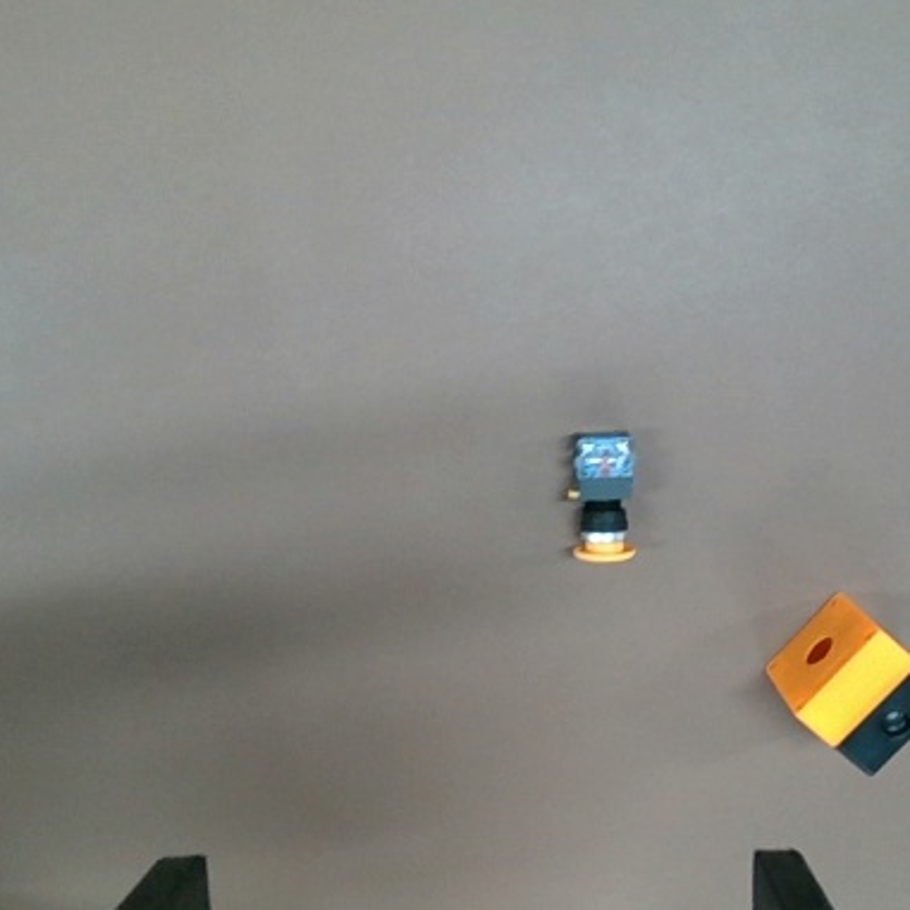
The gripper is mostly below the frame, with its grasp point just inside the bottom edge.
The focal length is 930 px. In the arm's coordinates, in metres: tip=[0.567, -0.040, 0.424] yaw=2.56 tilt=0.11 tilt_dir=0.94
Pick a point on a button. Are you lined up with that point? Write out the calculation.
Button: pixel (600, 502)
Going straight down, the gripper lands at: (522, 473)
Error right in the picture ≈ 0.048 m
Error up in the picture ≈ -0.016 m
Picture right, in the arm's axes = (cos(yaw), sin(yaw)) = (cos(2.56), sin(2.56)) = (-0.836, 0.549)
Picture up, in the arm's axes = (-sin(yaw), cos(yaw)) = (-0.549, -0.836)
Move = error right × picture right + error up × picture up = 0.048 × (-0.836, 0.549) + (-0.016) × (-0.549, -0.836) = (-0.031, 0.040) m
Target = tip + move = (0.567, -0.040) + (-0.031, 0.040) = (0.536, 0.000) m
Distance to move = √((-0.031)² + 0.040²) = 0.051 m
Lined up (within 0.02 m)? 0.051 ≥ 0.02, so no
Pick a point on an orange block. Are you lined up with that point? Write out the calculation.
Orange block: pixel (856, 681)
Going straight down, the gripper lands at: (522, 473)
Error right in the picture ≈ 0.195 m
Error up in the picture ≈ -0.112 m
Picture right, in the arm's axes = (cos(yaw), sin(yaw)) = (cos(2.56), sin(2.56)) = (-0.836, 0.549)
Picture up, in the arm's axes = (-sin(yaw), cos(yaw)) = (-0.549, -0.836)
Move = error right × picture right + error up × picture up = 0.195 × (-0.836, 0.549) + (-0.112) × (-0.549, -0.836) = (-0.102, 0.201) m
Target = tip + move = (0.567, -0.040) + (-0.102, 0.201) = (0.465, 0.161) m
Distance to move = √((-0.102)² + 0.201²) = 0.225 m
Lined up (within 0.02 m)? 0.225 ≥ 0.02, so no
